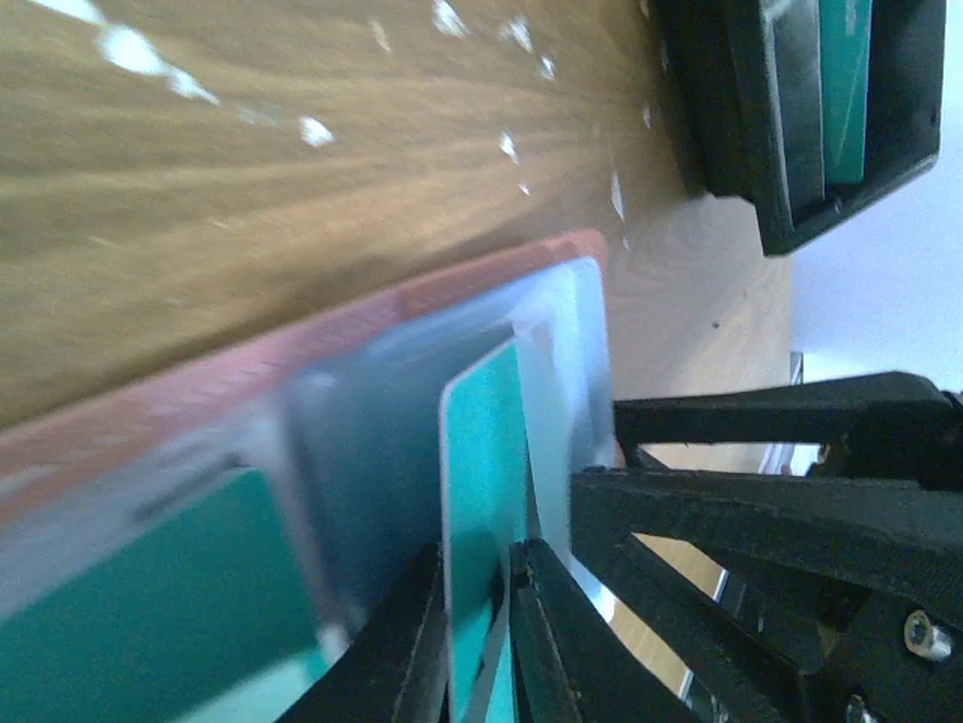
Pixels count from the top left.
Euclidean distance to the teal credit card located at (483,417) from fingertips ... 3 cm.
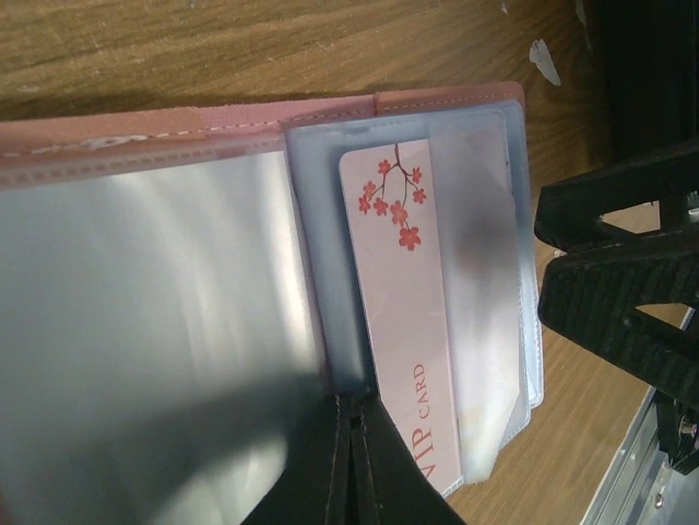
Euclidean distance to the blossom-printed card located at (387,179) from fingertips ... 5 cm.
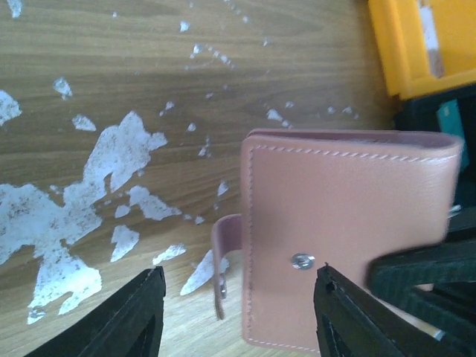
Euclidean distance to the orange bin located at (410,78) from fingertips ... 27 cm.
